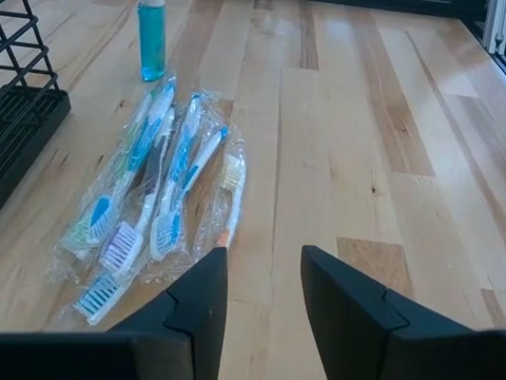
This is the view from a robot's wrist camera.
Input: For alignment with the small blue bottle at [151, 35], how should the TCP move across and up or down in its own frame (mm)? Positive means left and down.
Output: (88, -85)
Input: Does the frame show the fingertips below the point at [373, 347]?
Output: no
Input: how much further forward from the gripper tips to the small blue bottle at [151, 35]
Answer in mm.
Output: 244
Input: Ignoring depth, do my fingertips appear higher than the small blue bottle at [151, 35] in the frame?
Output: no
